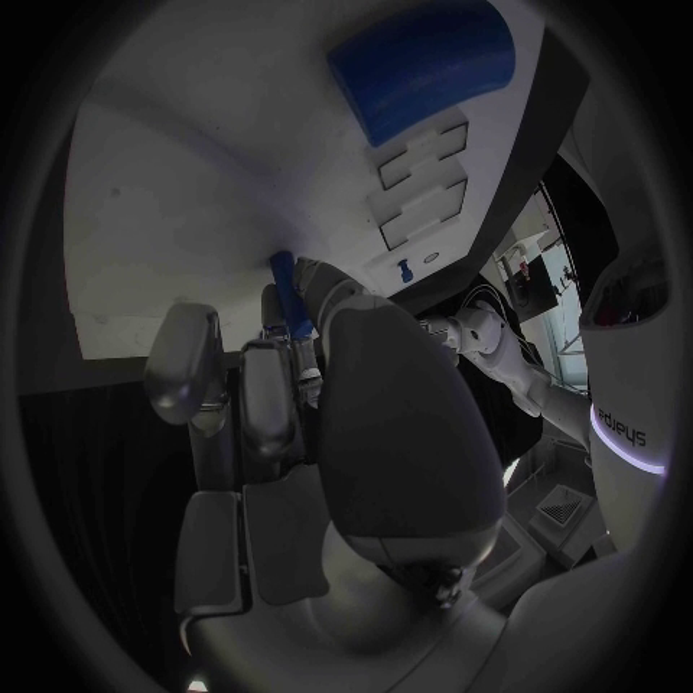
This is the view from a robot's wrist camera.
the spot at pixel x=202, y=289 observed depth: 11.4 cm
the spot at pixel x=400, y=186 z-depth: 9.8 cm
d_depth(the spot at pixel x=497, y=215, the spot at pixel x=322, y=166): 10.1 cm
